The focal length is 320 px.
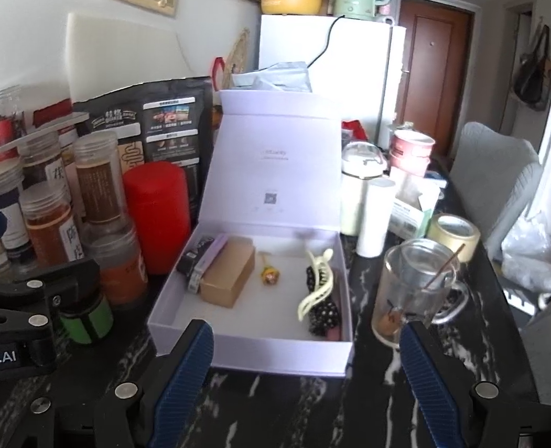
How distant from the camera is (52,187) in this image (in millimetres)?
291

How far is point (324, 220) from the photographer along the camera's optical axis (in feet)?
1.631

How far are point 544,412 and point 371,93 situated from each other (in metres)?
1.133

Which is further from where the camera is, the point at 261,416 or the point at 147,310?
the point at 147,310

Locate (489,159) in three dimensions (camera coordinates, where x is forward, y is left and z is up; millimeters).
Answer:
(733, -582, 186)

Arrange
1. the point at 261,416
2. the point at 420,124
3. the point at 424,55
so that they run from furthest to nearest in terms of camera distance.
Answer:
the point at 420,124 → the point at 424,55 → the point at 261,416

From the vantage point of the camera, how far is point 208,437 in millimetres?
264

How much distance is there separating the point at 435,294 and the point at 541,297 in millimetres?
1633

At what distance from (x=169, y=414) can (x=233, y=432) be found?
246mm

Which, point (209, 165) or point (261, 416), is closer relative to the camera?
point (261, 416)

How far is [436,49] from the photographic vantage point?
3.061m

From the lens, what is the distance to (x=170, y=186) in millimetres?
426

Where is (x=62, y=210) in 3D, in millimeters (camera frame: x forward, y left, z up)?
(295, 231, 17)

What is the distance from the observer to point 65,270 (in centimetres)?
12.3

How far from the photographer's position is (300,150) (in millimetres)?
548

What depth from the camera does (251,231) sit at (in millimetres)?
506

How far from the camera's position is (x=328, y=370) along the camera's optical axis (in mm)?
330

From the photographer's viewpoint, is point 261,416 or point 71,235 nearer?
point 261,416

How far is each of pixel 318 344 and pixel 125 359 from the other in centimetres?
23.4

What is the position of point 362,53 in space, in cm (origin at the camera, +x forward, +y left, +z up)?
(96.6, -28.2, 58.7)

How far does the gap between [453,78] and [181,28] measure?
3.622 m

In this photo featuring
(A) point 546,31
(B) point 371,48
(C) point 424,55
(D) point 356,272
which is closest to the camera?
(D) point 356,272

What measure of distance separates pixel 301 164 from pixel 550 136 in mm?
1811
